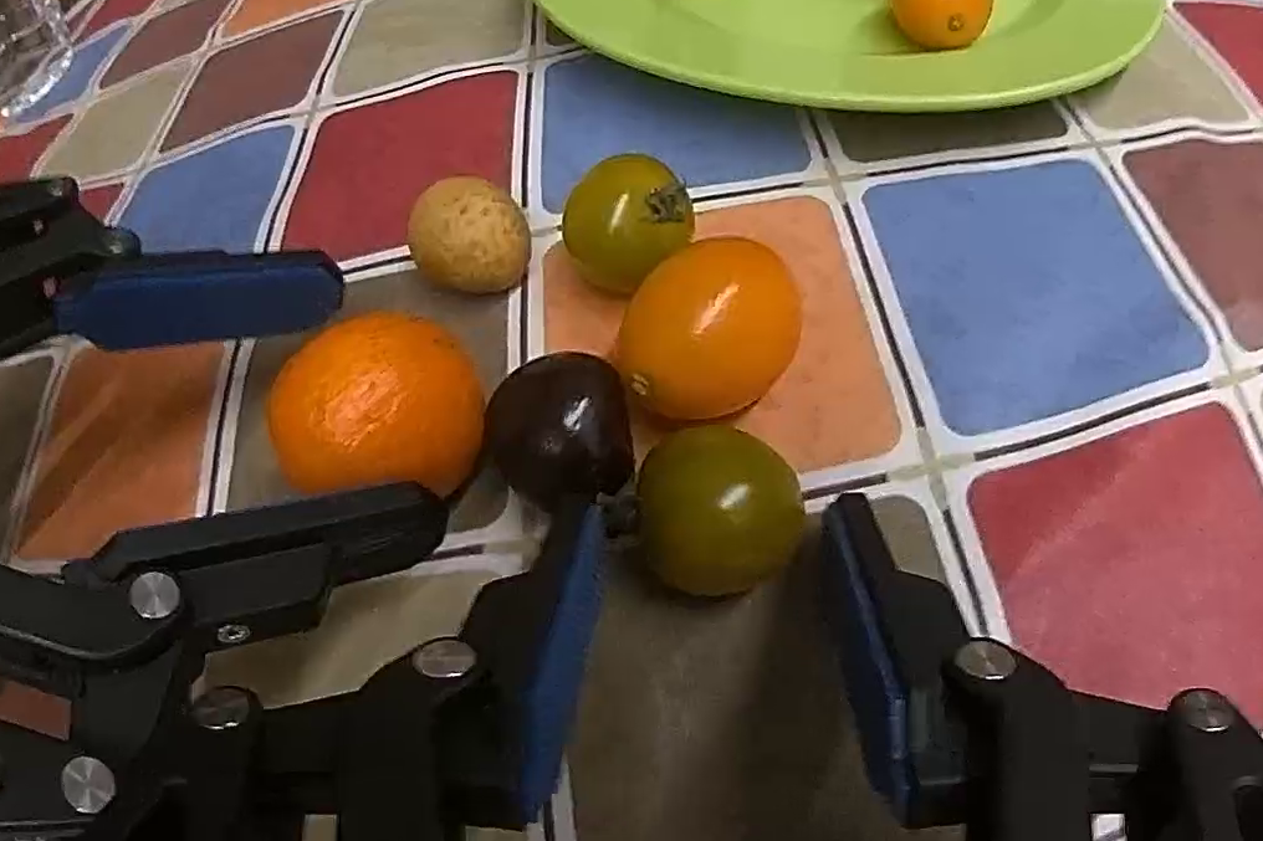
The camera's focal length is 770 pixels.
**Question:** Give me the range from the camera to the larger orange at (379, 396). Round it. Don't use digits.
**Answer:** twelve centimetres

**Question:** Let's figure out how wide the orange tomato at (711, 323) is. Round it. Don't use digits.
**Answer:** three centimetres

